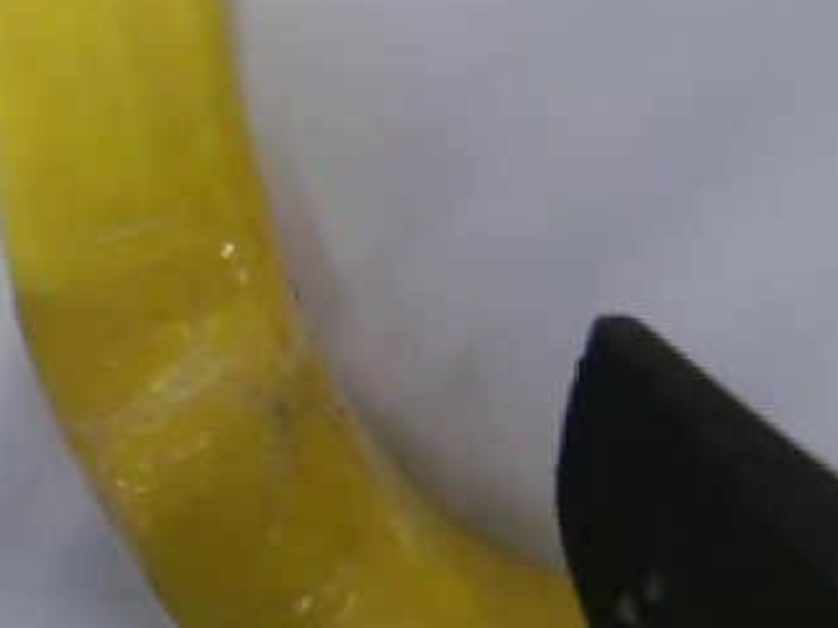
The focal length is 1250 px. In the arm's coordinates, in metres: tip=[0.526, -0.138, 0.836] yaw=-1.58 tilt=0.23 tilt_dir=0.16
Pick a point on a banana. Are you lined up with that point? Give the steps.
Banana: pixel (162, 298)
Spot straight below the gripper: (257, 380)
Gap right in the picture ≈ -0.010 m
Gap up in the picture ≈ 0.010 m
Picture right, in the arm's axes = (cos(yaw), sin(yaw)) = (cos(-1.58), sin(-1.58)) = (-0.009, -1.000)
Picture up, in the arm's axes = (-sin(yaw), cos(yaw)) = (1.000, -0.009)
Move = gap right × picture right + gap up × picture up = -0.010 × (-0.009, -1.000) + 0.010 × (1.000, -0.009) = (0.010, 0.010) m
Target = tip + move = (0.526, -0.138) + (0.010, 0.010) = (0.536, -0.128) m
Distance to move = √(0.010² + 0.010²) = 0.014 m
Lined up (within 0.02 m)? 0.014 < 0.02, so yes
